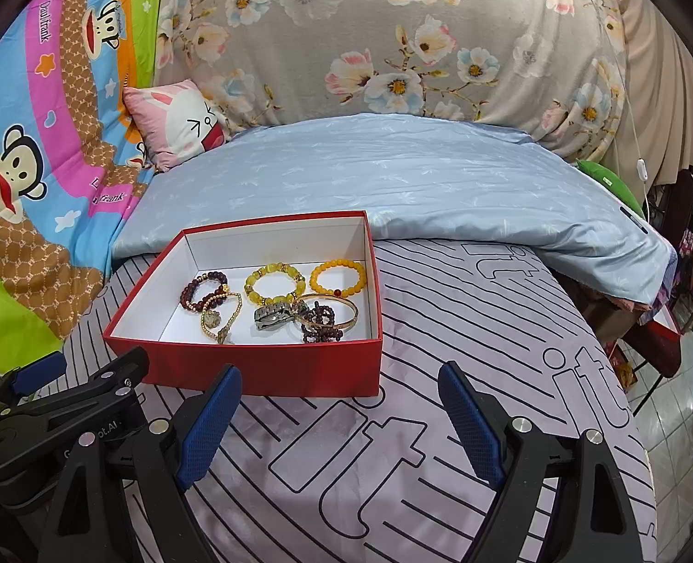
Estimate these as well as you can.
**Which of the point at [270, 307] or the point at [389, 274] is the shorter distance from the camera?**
point at [270, 307]

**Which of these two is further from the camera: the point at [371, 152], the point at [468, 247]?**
point at [371, 152]

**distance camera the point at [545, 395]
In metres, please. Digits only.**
0.180

